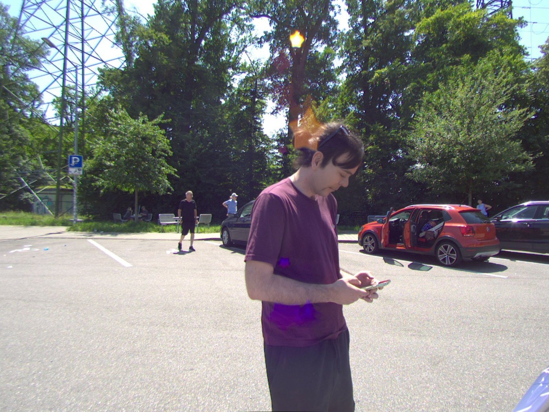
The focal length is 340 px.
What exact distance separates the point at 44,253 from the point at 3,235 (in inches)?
276

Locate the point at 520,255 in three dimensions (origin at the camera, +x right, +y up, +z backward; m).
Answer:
(7.15, -1.37, -9.76)

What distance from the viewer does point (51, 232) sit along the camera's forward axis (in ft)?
53.0

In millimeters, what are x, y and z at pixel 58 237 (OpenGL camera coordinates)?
(-8794, -1225, -14086)

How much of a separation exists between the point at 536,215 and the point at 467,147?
7385mm

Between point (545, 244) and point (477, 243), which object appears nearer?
point (477, 243)

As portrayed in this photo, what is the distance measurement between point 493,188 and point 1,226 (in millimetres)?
26343

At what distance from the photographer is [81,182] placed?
30.3 meters

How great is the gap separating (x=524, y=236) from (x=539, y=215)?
0.65 meters

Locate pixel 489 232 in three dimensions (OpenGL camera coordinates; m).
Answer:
(5.15, -0.61, -8.07)

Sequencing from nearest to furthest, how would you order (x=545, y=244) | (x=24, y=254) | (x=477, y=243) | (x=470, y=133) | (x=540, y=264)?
(x=477, y=243) → (x=540, y=264) → (x=545, y=244) → (x=24, y=254) → (x=470, y=133)

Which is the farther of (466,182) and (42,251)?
(466,182)

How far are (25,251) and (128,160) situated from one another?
909cm

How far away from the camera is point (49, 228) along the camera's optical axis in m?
17.9

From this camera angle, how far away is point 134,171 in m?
18.1

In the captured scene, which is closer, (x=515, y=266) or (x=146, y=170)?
(x=515, y=266)

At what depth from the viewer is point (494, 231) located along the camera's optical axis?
8.17 m

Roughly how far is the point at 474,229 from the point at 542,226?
8.51 feet

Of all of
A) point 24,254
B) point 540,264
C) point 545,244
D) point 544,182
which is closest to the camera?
point 540,264

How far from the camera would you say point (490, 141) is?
52.0 feet

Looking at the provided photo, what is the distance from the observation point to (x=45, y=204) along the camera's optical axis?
38.2 m

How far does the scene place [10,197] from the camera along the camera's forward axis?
158 ft

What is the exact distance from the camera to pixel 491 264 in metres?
8.40
